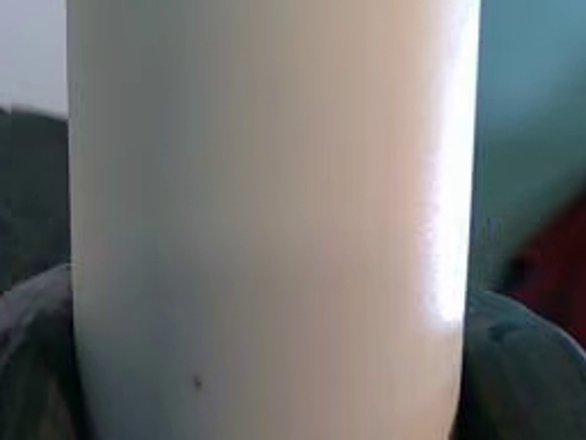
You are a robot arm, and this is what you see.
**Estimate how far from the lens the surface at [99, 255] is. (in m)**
0.071 m.

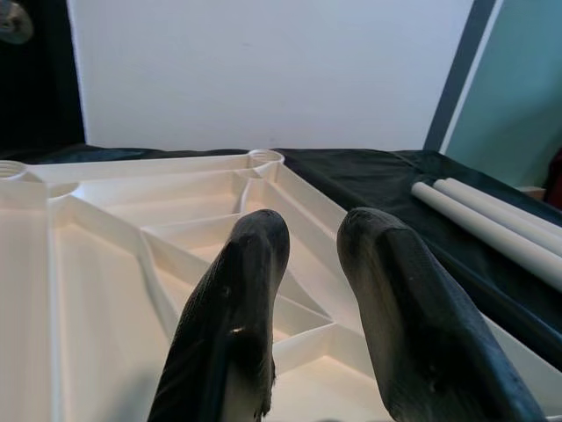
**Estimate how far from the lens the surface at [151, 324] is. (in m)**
0.213 m.

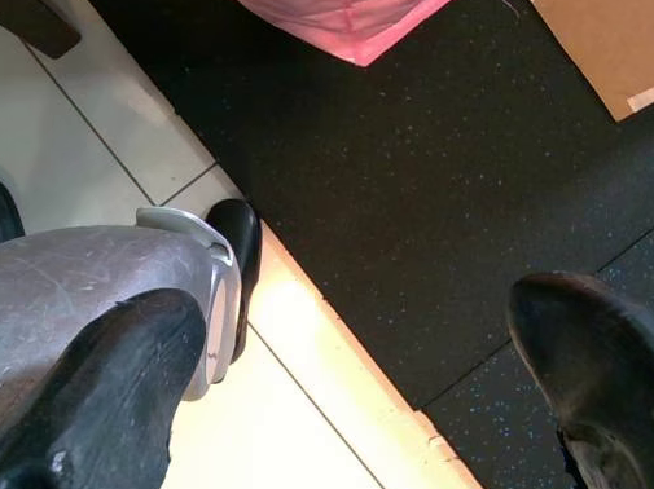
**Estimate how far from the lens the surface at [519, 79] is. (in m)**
0.596 m.

